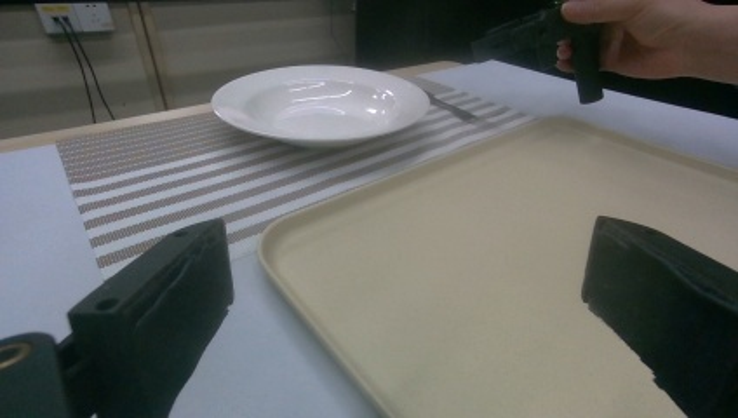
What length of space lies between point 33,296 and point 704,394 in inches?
10.55

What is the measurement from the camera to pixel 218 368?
6.62 inches

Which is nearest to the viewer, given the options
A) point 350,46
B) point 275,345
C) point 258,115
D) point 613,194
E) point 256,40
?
point 275,345

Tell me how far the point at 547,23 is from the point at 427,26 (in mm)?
980

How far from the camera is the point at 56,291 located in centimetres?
20.0

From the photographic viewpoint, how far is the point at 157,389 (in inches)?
2.50

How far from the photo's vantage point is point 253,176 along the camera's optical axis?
1.011 feet

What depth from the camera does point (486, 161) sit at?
342mm

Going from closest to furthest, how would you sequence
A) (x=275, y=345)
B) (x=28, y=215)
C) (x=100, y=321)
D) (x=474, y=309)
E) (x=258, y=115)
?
(x=100, y=321) < (x=275, y=345) < (x=474, y=309) < (x=28, y=215) < (x=258, y=115)

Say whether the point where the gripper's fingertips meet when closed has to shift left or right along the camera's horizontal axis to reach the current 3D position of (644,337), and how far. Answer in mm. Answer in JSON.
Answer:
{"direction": "right", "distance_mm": 43}

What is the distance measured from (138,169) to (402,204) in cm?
22.1

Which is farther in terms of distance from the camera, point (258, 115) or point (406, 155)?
point (258, 115)

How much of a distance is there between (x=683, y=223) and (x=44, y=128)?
1541 mm

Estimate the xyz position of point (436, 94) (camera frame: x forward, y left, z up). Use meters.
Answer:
(0.505, -0.092, 0.152)

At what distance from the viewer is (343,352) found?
0.575ft

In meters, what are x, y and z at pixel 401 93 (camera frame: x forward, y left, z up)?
(0.410, -0.037, 0.125)

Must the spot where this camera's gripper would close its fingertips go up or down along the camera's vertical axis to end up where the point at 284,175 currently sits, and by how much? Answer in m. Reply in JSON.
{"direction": "up", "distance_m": 0.034}

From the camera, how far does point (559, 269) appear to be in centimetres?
23.0

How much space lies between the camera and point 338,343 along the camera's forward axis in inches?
7.03

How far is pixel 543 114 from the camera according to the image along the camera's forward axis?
46.2 cm

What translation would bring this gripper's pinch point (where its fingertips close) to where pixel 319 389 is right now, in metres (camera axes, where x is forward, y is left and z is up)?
(0.051, 0.032, -0.072)

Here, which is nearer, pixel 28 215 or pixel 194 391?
pixel 194 391

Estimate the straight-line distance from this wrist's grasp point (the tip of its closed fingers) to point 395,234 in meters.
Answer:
0.138

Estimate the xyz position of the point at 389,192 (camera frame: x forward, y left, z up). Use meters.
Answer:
(0.290, -0.017, 0.012)

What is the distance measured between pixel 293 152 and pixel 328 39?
4.998 ft

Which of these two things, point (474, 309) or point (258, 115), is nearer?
point (474, 309)

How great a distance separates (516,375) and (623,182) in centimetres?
23.8
